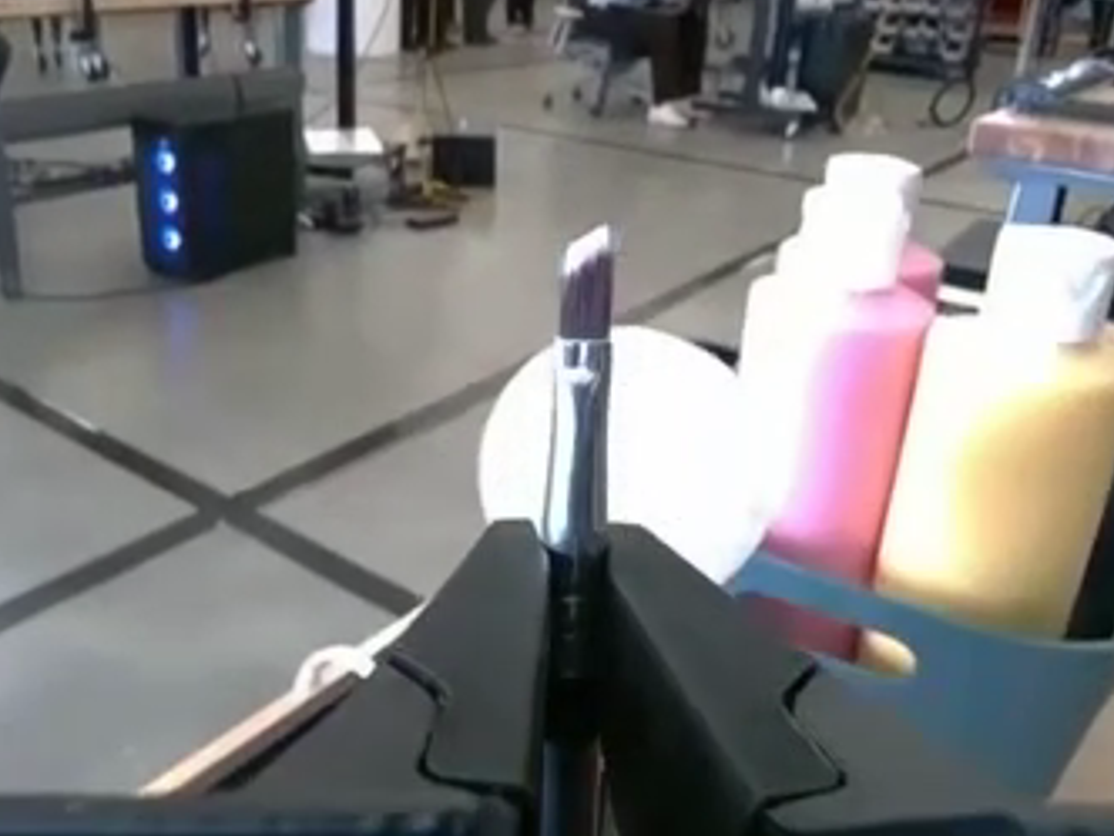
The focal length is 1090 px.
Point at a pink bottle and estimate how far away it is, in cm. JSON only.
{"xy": [837, 323], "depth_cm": 28.3}
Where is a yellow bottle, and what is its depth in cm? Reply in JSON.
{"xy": [1028, 384], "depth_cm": 25.6}
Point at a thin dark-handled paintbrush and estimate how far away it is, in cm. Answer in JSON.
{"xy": [575, 501], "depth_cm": 9.9}
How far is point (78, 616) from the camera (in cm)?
182.5
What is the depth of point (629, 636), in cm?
8.3
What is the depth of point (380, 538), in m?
2.08
